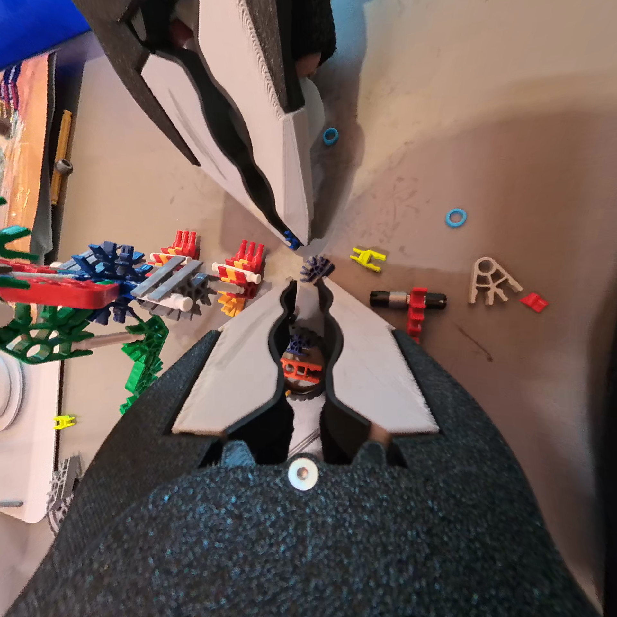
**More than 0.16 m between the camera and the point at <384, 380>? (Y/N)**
N

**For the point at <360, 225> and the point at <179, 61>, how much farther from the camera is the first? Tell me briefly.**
The depth of the point at <360, 225> exceeds that of the point at <179, 61> by 0.052 m.

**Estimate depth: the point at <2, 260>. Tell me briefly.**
The distance between the lens and the point at <2, 260> is 0.091 m.

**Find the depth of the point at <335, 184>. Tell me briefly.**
The depth of the point at <335, 184> is 0.161 m.

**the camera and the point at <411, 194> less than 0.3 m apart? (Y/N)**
Y

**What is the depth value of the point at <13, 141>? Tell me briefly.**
The point at <13, 141> is at a depth of 0.235 m.

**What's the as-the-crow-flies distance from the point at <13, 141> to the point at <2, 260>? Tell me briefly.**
The real-world distance between the point at <13, 141> and the point at <2, 260> is approximately 0.254 m.

